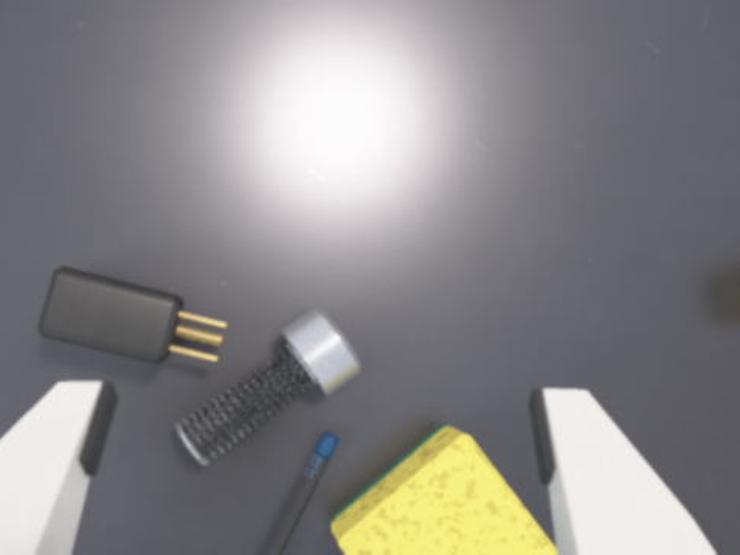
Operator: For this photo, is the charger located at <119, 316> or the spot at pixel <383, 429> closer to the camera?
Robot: charger located at <119, 316>
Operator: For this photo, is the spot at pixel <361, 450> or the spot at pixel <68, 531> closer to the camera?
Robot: spot at pixel <68, 531>
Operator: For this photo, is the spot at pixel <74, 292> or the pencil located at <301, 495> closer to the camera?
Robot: spot at pixel <74, 292>
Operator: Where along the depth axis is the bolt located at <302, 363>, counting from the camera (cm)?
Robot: 28.9
